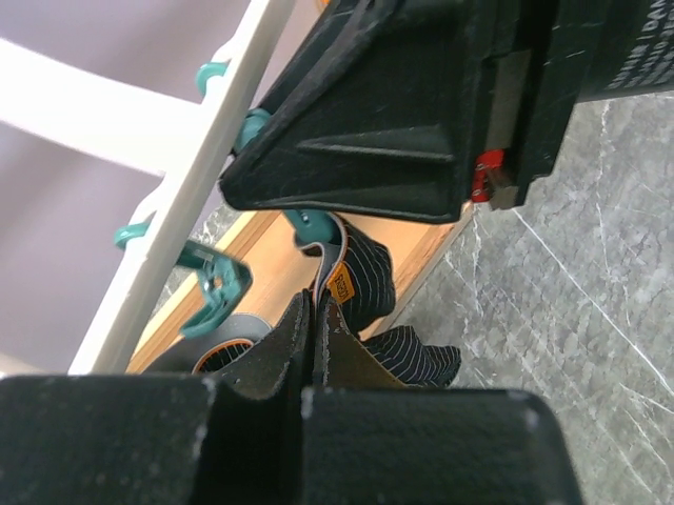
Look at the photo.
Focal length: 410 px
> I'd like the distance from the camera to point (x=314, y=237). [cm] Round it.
17 centimetres
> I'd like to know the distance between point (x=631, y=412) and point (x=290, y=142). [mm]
478 millimetres
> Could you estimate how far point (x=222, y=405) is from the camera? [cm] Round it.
4 centimetres
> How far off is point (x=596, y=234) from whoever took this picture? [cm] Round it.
49 centimetres
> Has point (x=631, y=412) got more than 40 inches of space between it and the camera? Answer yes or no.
No
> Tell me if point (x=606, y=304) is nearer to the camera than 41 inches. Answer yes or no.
Yes
